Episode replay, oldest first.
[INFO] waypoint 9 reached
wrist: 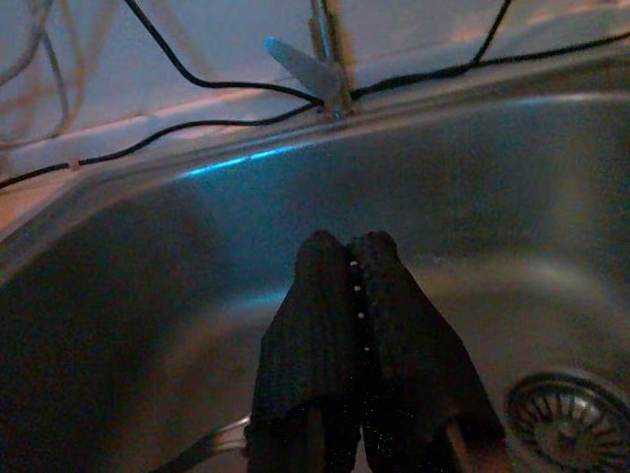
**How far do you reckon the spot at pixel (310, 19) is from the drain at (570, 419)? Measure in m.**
0.38

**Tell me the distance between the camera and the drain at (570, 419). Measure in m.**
0.28

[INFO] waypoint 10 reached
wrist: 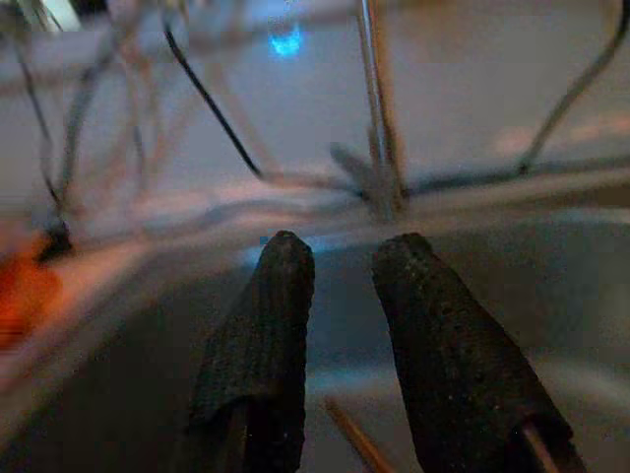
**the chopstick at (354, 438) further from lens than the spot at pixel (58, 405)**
Yes

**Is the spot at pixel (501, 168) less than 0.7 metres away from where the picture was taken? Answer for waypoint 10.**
Yes

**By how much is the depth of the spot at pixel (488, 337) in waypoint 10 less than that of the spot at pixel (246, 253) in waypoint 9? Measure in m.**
0.33

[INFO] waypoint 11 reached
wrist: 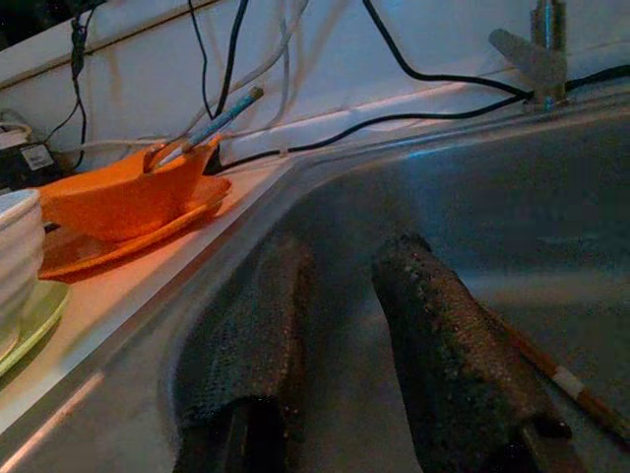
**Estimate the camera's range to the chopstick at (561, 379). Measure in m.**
0.31

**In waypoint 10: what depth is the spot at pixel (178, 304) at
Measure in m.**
0.36

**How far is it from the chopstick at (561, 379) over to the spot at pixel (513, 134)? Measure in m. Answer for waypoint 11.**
0.21

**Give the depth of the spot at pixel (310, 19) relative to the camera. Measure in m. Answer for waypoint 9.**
0.35

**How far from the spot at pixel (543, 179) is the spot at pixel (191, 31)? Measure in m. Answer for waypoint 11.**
0.43

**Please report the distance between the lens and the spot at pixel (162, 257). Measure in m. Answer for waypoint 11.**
0.30

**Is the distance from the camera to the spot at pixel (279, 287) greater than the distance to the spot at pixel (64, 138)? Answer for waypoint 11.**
No

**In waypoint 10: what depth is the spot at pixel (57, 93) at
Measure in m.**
0.42

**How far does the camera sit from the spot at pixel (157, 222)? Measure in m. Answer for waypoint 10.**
0.48

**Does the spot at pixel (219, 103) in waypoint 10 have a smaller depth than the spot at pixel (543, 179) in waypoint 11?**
No

